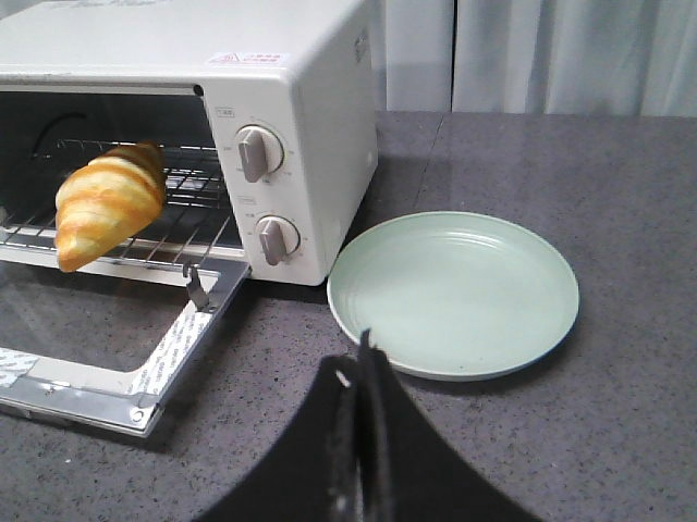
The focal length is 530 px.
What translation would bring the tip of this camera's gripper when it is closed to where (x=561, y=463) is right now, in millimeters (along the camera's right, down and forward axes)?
(130, 100, 215)

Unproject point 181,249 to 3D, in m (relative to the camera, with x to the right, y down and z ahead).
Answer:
(-0.146, 0.001, 0.478)

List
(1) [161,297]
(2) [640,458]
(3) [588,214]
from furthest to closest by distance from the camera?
(3) [588,214] → (1) [161,297] → (2) [640,458]

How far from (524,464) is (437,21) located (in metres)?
0.541

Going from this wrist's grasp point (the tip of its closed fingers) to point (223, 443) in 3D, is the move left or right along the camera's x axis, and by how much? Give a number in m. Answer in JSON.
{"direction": "left", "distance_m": 0.085}

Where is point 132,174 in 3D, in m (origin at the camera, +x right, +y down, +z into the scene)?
(-0.169, -0.059, 0.428)

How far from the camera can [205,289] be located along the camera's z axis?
43.2 centimetres

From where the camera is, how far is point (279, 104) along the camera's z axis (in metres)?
0.345

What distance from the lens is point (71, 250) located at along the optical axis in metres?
0.398

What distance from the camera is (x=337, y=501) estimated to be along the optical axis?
6.5 centimetres

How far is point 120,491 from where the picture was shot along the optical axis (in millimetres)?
343

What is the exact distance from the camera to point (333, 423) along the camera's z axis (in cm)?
8.4

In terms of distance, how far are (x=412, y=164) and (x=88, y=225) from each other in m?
0.372

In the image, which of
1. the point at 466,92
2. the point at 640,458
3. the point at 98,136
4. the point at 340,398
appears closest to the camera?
the point at 340,398

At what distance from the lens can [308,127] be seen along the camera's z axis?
367mm

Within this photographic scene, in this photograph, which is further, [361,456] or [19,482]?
[19,482]

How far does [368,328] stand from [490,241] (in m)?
0.147

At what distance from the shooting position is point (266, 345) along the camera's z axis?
431 mm

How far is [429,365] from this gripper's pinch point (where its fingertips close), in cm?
28.7

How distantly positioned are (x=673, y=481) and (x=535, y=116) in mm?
507

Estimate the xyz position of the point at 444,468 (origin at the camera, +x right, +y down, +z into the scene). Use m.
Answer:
(0.013, 0.029, 0.072)

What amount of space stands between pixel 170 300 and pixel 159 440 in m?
0.145

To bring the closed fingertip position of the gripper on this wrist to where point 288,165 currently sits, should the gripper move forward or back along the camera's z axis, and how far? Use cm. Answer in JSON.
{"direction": "forward", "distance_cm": 25.6}

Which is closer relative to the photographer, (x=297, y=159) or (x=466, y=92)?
(x=297, y=159)

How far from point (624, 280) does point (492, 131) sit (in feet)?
0.987

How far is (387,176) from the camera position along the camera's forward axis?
62.5cm

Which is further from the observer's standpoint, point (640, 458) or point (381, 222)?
point (381, 222)
